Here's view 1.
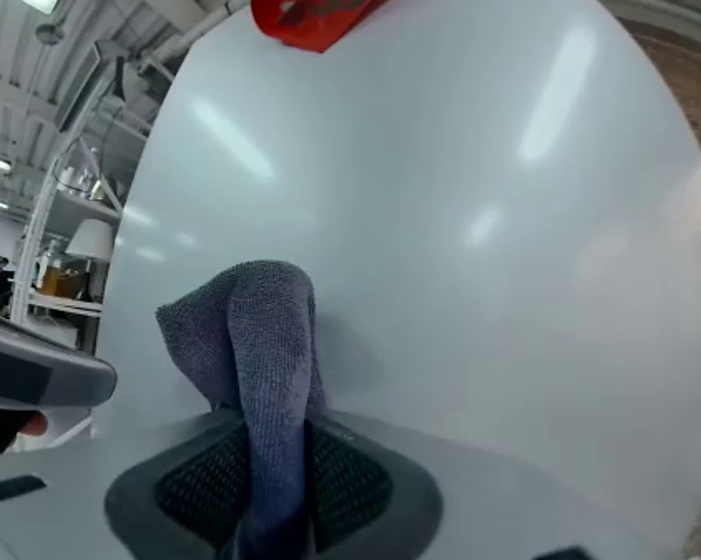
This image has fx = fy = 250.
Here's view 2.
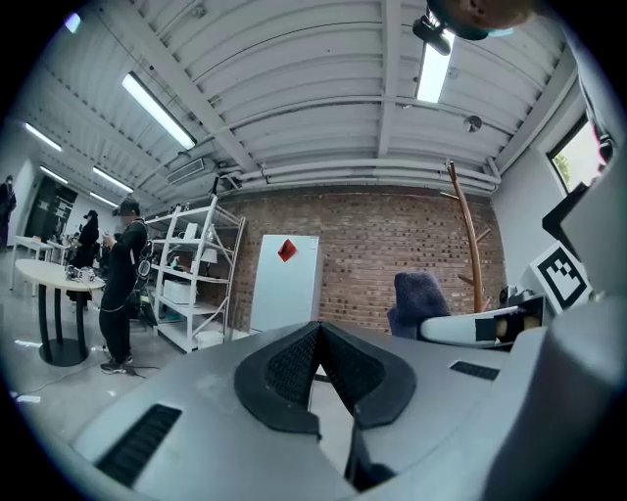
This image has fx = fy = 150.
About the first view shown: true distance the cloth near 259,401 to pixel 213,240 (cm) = 12
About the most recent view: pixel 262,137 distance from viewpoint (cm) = 166
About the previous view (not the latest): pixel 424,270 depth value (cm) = 12
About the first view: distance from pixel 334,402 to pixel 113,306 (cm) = 25
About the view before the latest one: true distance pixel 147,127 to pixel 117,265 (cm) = 117
